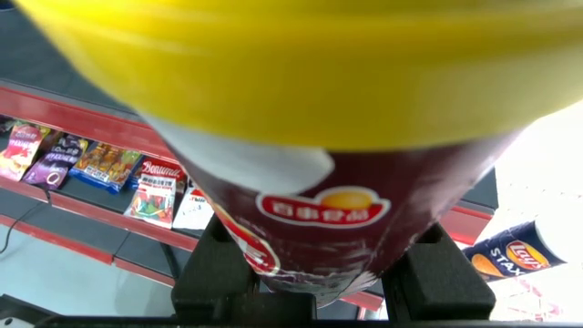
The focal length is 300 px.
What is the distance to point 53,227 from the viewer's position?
3.732 ft

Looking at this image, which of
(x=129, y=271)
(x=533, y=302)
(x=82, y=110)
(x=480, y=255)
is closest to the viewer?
(x=82, y=110)

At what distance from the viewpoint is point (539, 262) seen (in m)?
0.41

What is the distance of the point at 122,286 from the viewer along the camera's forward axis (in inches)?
42.40

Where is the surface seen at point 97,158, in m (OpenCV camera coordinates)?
(-0.508, -0.019, 0.794)

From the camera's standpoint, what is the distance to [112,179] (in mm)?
756

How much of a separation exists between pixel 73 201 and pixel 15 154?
9.60 inches

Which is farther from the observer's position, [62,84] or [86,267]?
[86,267]

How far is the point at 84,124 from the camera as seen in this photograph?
367 millimetres

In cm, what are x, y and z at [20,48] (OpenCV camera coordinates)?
(-39.4, -17.1, 44.0)

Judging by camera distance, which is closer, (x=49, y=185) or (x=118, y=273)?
(x=49, y=185)

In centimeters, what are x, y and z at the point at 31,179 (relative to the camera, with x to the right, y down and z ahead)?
(-67.5, 3.9, 78.4)

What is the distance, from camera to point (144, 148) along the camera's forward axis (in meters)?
0.36

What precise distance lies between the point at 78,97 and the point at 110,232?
3.000ft

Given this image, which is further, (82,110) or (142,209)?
(142,209)

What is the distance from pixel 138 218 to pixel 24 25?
0.43m

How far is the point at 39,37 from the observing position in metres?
0.46

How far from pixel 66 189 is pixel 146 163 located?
0.22 meters

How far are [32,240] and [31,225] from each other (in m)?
0.07

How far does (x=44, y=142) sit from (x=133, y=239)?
1.466 feet

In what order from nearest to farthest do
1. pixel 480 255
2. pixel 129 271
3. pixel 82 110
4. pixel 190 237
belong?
pixel 82 110 < pixel 480 255 < pixel 190 237 < pixel 129 271

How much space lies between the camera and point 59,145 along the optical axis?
0.84 meters

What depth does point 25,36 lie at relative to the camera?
0.46 m
